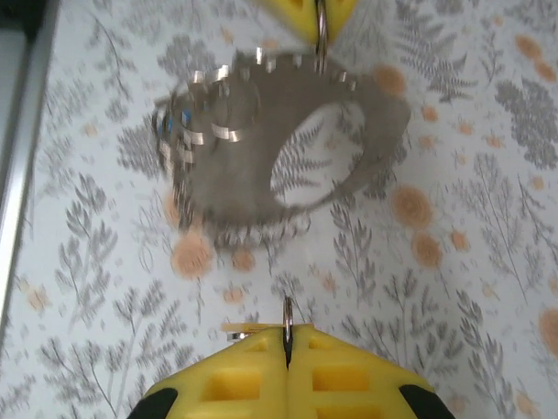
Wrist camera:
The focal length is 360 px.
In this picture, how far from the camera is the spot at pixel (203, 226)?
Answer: about 274 mm
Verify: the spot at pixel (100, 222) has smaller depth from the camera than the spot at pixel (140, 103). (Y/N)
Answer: Y
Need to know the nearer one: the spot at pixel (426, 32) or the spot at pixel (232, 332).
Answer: the spot at pixel (232, 332)
